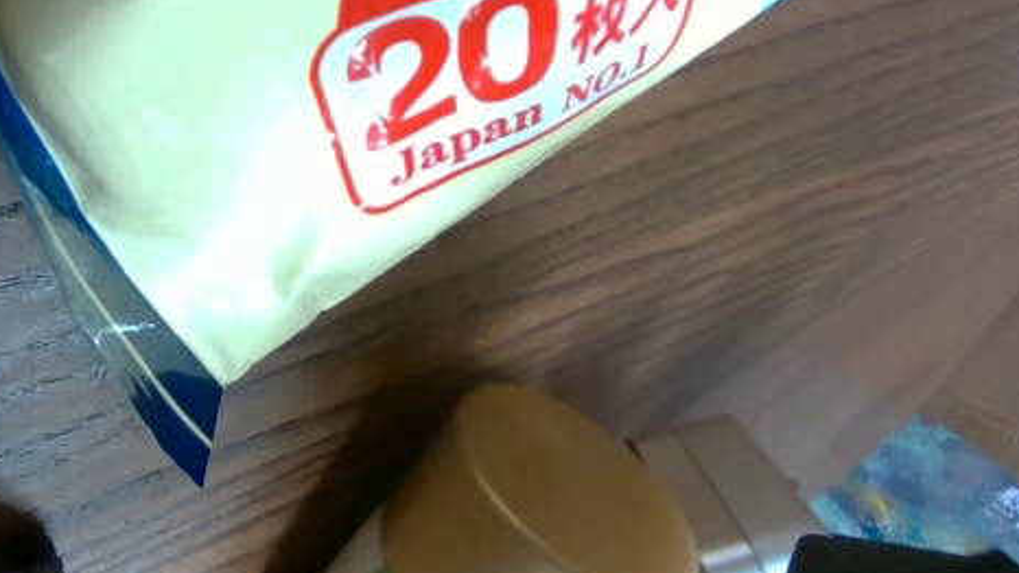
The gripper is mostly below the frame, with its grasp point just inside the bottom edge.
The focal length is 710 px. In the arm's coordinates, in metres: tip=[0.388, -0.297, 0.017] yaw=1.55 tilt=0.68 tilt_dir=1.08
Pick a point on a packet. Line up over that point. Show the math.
Packet: pixel (270, 90)
Going straight down, the gripper lands at: (291, 425)
Gap right in the picture ~ -0.004 m
Gap up in the picture ~ 0.064 m
Picture right, in the arm's axes = (cos(yaw), sin(yaw)) = (cos(1.55), sin(1.55)) = (0.021, 1.000)
Picture up, in the arm's axes = (-sin(yaw), cos(yaw)) = (-1.000, 0.021)
Move = gap right * picture right + gap up * picture up = -0.004 * (0.021, 1.000) + 0.064 * (-1.000, 0.021) = (-0.064, -0.003) m
New position = tip + move = (0.388, -0.297) + (-0.064, -0.003) = (0.324, -0.300) m
Distance to move = sqrt((-0.064)**2 + (-0.003)**2) = 0.064 m
Lined up before moving (within 0.02 m)? 0.064 >= 0.02, so no
